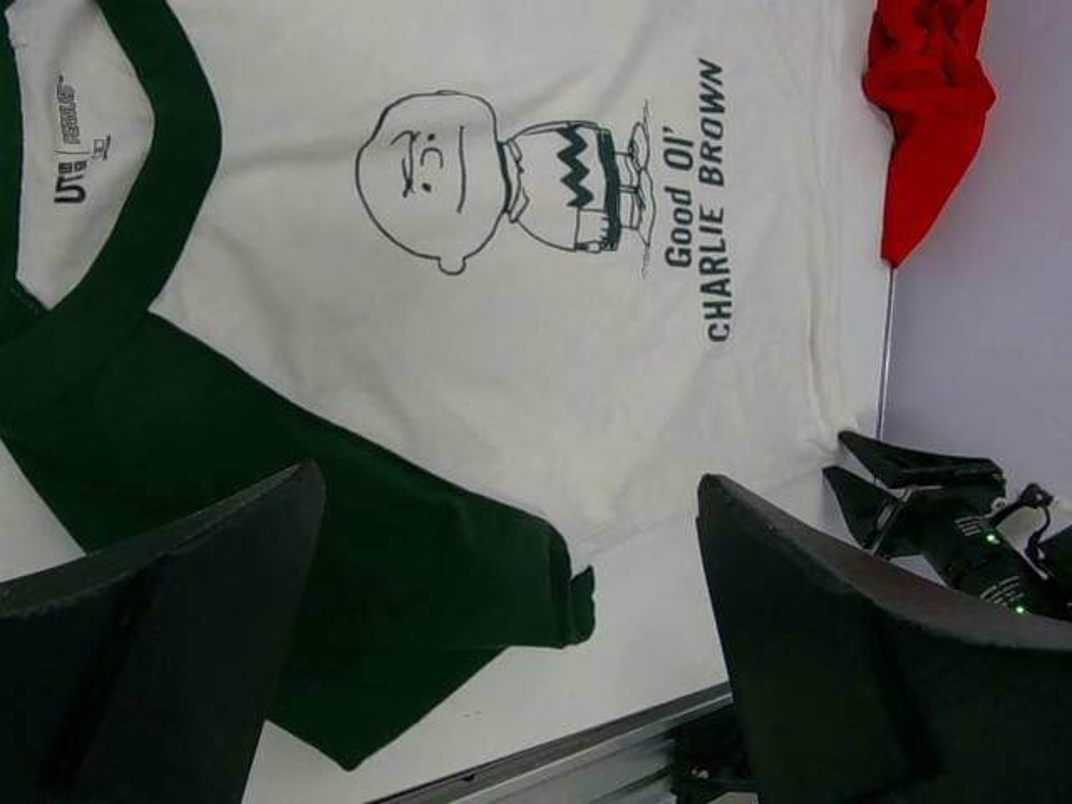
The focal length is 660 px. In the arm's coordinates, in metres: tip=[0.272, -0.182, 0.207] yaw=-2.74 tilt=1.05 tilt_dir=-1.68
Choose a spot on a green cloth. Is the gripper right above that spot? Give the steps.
Green cloth: pixel (131, 426)
Where the gripper would land: (251, 435)
Error right in the picture: about -0.047 m
Error up in the picture: about 0.005 m
Picture right, in the arm's axes = (cos(yaw), sin(yaw)) = (cos(-2.74), sin(-2.74)) = (-0.920, -0.391)
Picture up, in the arm's axes = (-sin(yaw), cos(yaw)) = (0.391, -0.920)
Move = error right * picture right + error up * picture up = -0.047 * (-0.920, -0.391) + 0.005 * (0.391, -0.920) = (0.045, 0.014) m
Goal = tip + move = (0.272, -0.182) + (0.045, 0.014) = (0.317, -0.168) m
Distance to move = sqrt(0.045^2 + 0.014^2) = 0.047 m
Lined up (within 0.02 m)? 0.047 >= 0.02, so no
